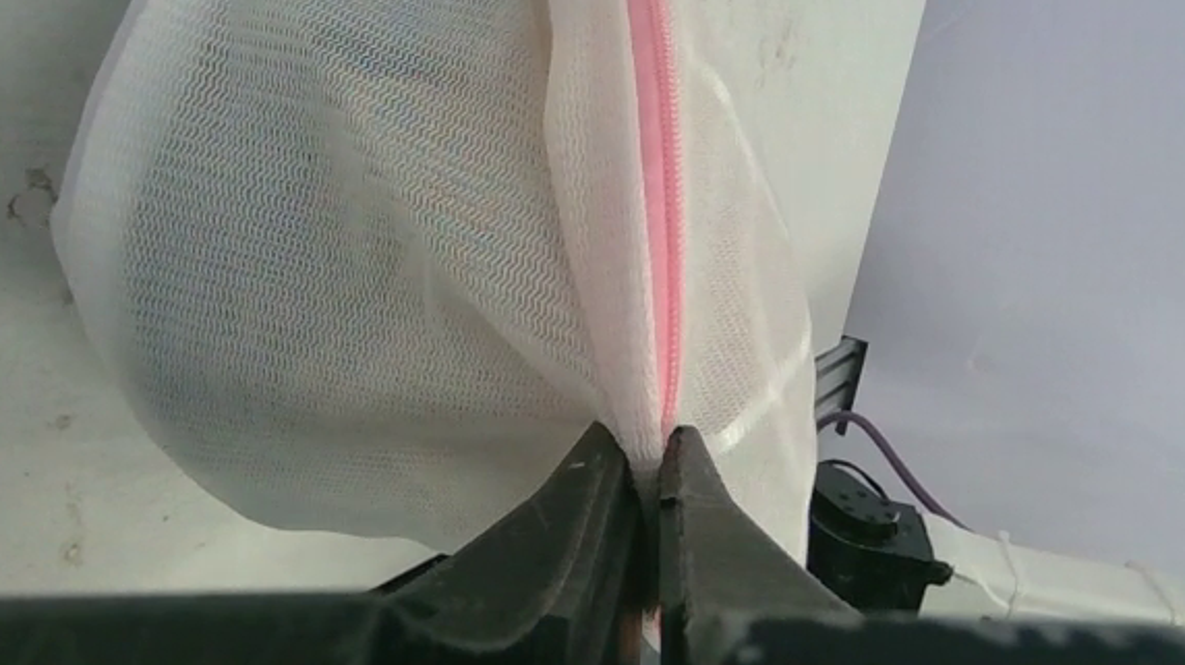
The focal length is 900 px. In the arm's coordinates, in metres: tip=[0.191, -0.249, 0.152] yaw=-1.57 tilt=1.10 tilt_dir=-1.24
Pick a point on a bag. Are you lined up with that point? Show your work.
Bag: pixel (419, 224)
Where the gripper would land, going straight down: (123, 244)
Offset right in the image ≈ -0.004 m
Offset up in the image ≈ 0.032 m
Image right, in the arm's axes = (cos(yaw), sin(yaw)) = (cos(-1.57), sin(-1.57)) = (0.001, -1.000)
Image up, in the arm's axes = (-sin(yaw), cos(yaw)) = (1.000, 0.001)
Move = offset right · image right + offset up · image up = -0.004 · (0.001, -1.000) + 0.032 · (1.000, 0.001) = (0.032, 0.004) m
New position = tip + move = (0.191, -0.249) + (0.032, 0.004) = (0.223, -0.245) m
Distance to move = √(0.032² + 0.004²) = 0.032 m
Lined up (within 0.02 m)? 0.032 ≥ 0.02, so no
